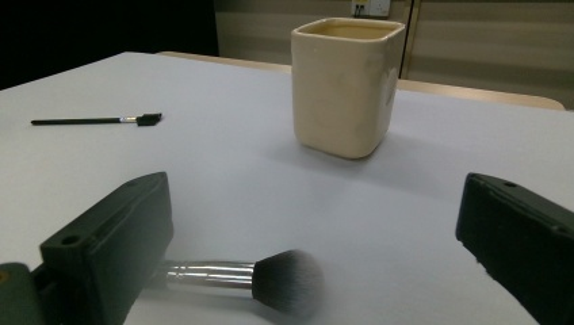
Question: Straight-line distance, the cream square cup at (x=347, y=85) to the thicker makeup brush at (x=266, y=278)? Reply in plain English.
Answer: A string stretched from the cream square cup at (x=347, y=85) to the thicker makeup brush at (x=266, y=278) would measure 15.5 cm.

Question: Straight-line distance, point (x=153, y=77) to point (x=287, y=107)? Reply in plain English.
Answer: A string stretched from point (x=153, y=77) to point (x=287, y=107) would measure 26.5 cm.

Question: Straight-line distance, point (x=84, y=245) to point (x=275, y=191)? Reply in plain English.
Answer: A string stretched from point (x=84, y=245) to point (x=275, y=191) would measure 19.3 cm.

Question: Straight-line distance, point (x=320, y=264) to point (x=489, y=304)? Reply in plain English.
Answer: A string stretched from point (x=320, y=264) to point (x=489, y=304) would measure 9.4 cm.

Question: camera to the thicker makeup brush at (x=266, y=278) distance pls
Reply in plain English.
Answer: Relative to the camera, the thicker makeup brush at (x=266, y=278) sits at a depth of 15.7 cm.

